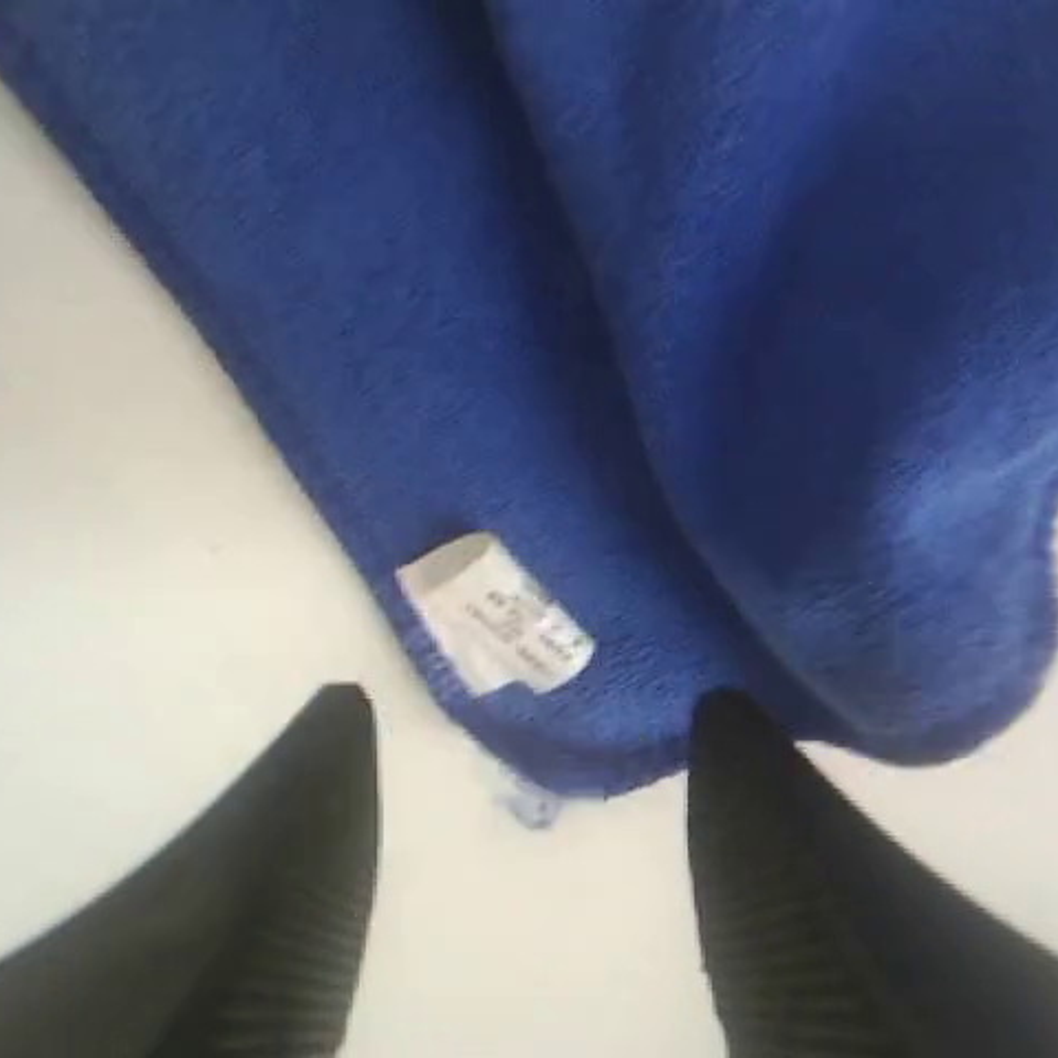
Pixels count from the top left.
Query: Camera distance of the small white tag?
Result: approx. 6.4 inches
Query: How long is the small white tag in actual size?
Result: approx. 1.1 inches
